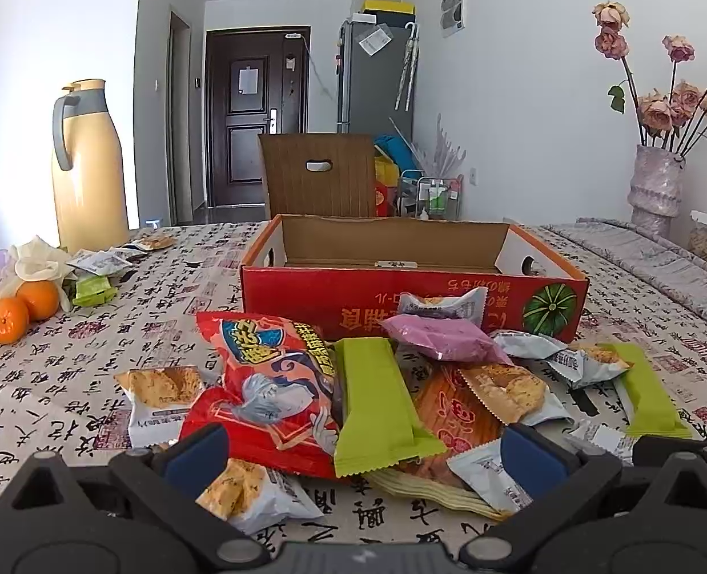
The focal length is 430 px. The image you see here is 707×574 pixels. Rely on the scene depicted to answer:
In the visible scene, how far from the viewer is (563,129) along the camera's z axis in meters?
1.293

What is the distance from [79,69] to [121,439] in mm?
2992

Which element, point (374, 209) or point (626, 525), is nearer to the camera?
point (626, 525)

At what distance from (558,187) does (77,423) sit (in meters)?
1.519

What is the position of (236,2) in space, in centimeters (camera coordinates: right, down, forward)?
(-131.5, -321.9, 389.4)

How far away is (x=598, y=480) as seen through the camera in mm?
71

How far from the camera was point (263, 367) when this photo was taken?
0.263 metres

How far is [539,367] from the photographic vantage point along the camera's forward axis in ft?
1.144

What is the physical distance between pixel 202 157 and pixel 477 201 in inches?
135.75

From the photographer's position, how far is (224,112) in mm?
4433

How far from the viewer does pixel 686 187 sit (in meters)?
0.752

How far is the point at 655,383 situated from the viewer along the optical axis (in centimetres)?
28.1

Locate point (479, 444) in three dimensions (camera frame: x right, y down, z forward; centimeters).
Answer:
(8.0, 9.9, 24.9)

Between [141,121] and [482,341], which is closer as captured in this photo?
[482,341]

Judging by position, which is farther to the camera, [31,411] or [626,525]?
[31,411]

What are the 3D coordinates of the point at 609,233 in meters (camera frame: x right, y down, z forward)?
(0.569, -0.130, 0.831)

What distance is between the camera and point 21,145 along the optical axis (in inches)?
87.29

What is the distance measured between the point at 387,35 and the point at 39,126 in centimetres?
260.1

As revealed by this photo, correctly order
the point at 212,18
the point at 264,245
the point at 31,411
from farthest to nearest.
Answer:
the point at 212,18 > the point at 264,245 > the point at 31,411

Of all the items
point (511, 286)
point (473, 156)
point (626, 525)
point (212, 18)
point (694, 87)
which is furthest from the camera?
point (212, 18)

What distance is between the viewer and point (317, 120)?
4.624 m

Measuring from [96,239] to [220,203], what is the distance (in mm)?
4267

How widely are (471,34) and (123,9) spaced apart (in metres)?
2.195
